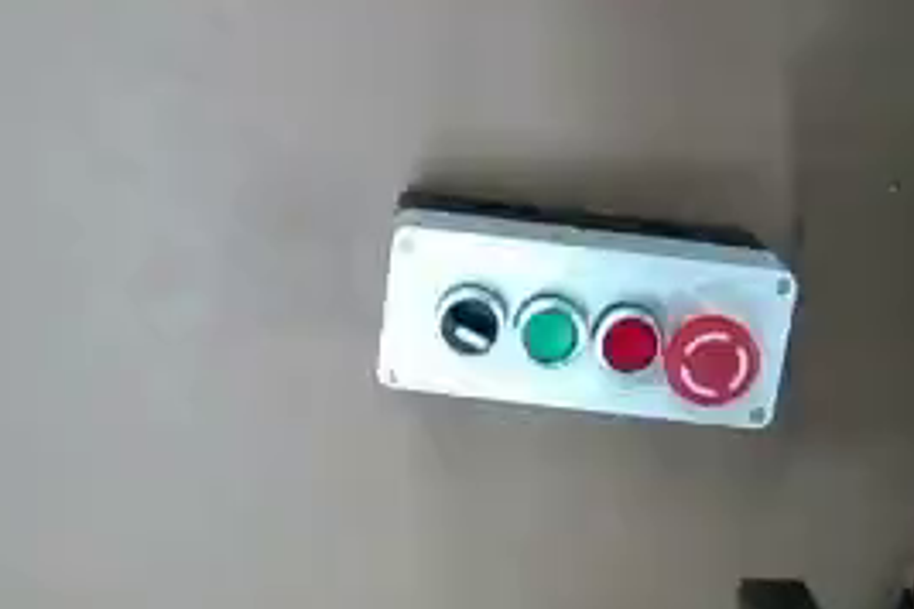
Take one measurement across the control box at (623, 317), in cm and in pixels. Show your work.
Real span: about 16.8 cm
Edge pixels: (389, 290), (786, 336)
Apparent span = sqrt((786 - 389)^2 + (336 - 290)^2) = 400 px
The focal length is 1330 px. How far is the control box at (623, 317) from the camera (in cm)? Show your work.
Distance = focal length * real span / apparent span = 1330 * 16.8 / 400 = 55.9 cm
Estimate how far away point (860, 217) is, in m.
0.619
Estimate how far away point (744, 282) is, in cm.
55.6
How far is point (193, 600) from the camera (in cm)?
65.7
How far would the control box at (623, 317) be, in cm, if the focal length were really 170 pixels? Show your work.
Distance = focal length * real span / apparent span = 170 * 16.8 / 400 = 7.1 cm
